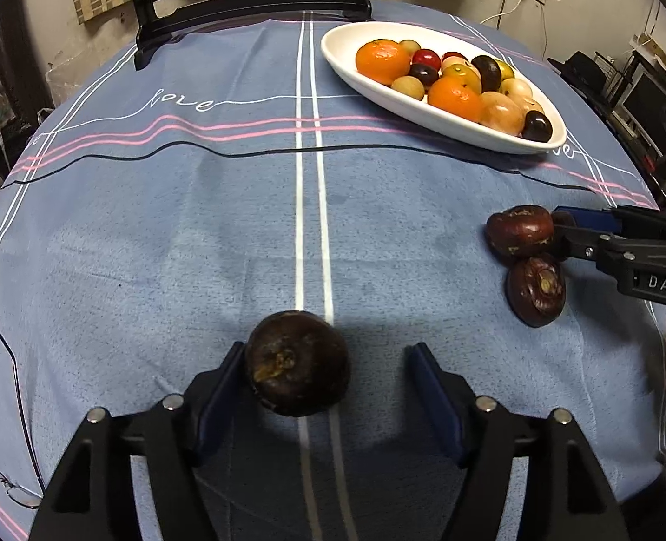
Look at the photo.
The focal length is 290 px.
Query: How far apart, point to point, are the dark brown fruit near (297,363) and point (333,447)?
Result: Approx. 4 centimeters
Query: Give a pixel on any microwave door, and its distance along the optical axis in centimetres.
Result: No microwave door in this image
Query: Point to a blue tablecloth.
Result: (189,237)
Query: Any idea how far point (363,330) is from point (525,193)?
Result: Approx. 16 centimeters
